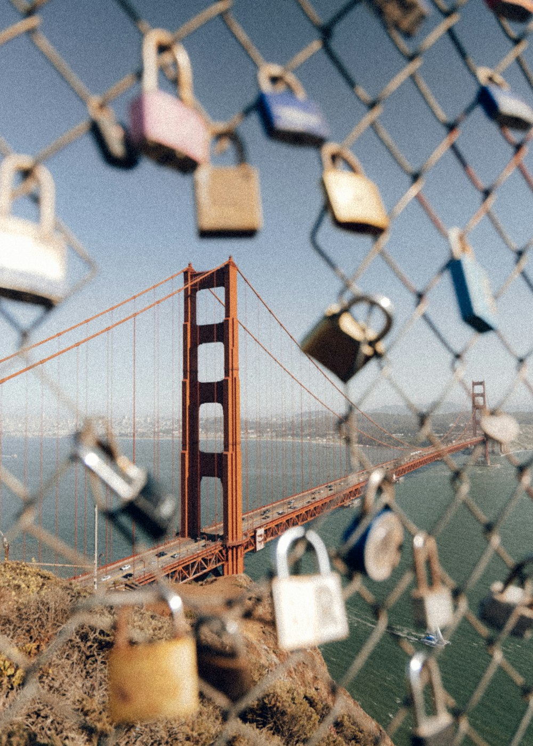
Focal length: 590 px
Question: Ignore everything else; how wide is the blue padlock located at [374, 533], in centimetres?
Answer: About 3.4 cm

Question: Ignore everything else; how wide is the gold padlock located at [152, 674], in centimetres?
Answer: About 4.9 cm

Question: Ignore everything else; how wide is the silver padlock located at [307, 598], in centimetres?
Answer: About 3.7 cm

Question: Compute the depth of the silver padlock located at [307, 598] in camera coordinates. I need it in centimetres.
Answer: About 31.8 cm

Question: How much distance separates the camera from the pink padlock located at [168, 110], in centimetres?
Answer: About 27.5 cm

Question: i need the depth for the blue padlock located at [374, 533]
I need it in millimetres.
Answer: About 347 mm

